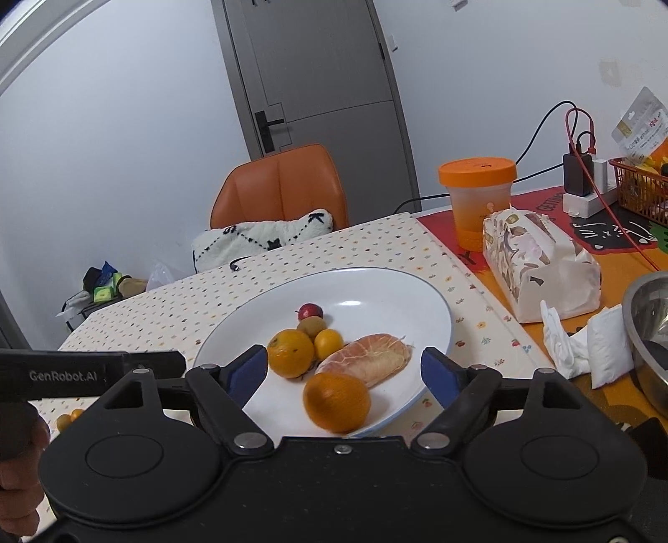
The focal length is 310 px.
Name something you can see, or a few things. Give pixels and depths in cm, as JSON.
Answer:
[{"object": "small yellow-orange fruit", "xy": [328, 344], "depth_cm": 23.9}, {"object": "peeled pinkish citrus segment", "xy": [368, 361], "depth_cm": 21.6}, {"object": "white plate", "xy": [434, 309], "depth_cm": 23.1}, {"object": "small red fruit", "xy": [310, 311], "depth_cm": 28.6}]

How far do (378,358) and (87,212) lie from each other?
2128 millimetres

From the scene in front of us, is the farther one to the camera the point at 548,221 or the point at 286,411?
the point at 548,221

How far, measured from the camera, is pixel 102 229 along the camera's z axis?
5.034 ft

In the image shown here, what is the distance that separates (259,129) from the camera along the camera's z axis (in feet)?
4.929

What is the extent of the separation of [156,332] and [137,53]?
72.25 inches

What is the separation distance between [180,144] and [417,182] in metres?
1.382

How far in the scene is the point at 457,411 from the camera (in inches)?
2.66

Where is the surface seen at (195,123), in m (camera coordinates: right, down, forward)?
(-0.807, -0.835, 1.430)

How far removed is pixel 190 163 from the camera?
151.5 cm

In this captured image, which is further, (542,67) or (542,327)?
(542,67)

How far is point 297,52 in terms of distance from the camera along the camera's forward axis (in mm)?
1353

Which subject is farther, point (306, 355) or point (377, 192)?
point (377, 192)

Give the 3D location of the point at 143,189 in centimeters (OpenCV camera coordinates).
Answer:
(-116.4, -50.5, 151.0)

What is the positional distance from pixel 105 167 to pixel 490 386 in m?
2.094

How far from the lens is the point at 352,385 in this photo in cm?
17.3

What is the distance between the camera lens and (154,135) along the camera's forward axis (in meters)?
1.404

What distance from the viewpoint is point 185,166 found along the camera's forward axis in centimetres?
151.5
